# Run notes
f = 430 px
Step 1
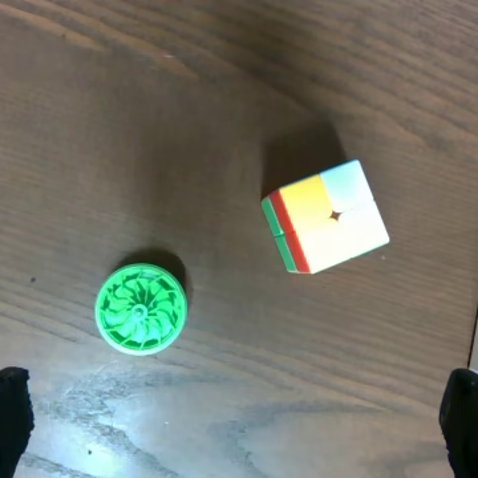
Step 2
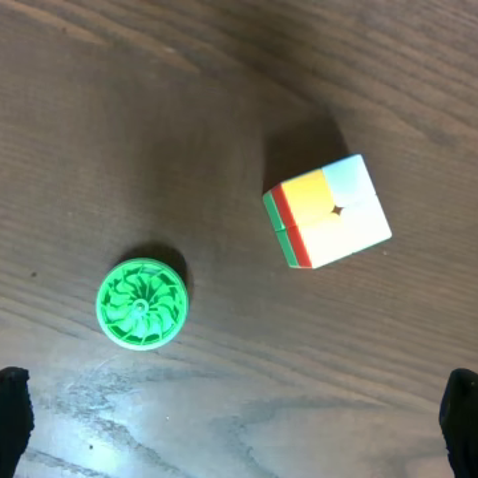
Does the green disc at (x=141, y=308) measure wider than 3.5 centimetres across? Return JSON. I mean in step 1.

{"result": true}

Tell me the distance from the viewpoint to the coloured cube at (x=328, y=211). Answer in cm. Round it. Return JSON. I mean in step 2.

{"result_cm": 23}

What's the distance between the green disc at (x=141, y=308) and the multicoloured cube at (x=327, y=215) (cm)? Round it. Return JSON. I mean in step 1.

{"result_cm": 11}

